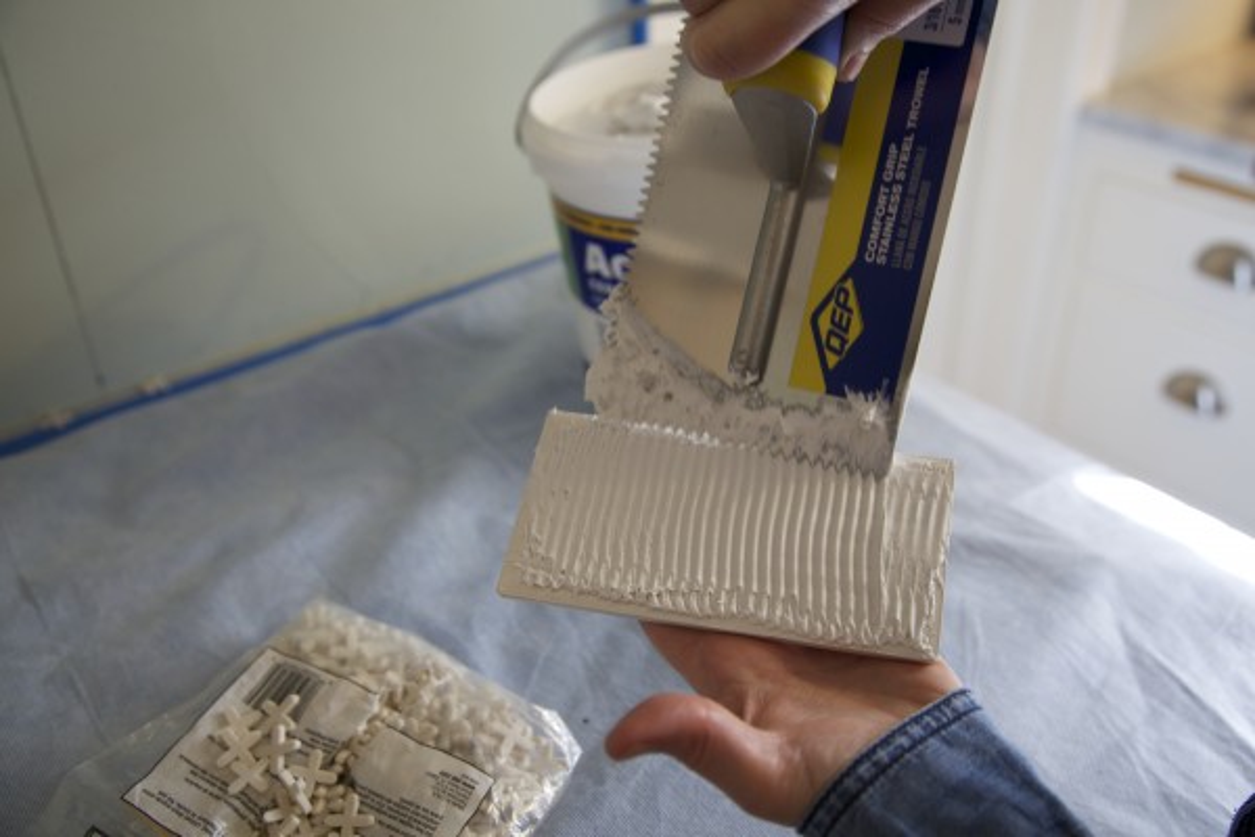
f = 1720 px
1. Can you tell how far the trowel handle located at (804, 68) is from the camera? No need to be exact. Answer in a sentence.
In this image, the depth of the trowel handle located at (804, 68) is roughly 61 centimetres.
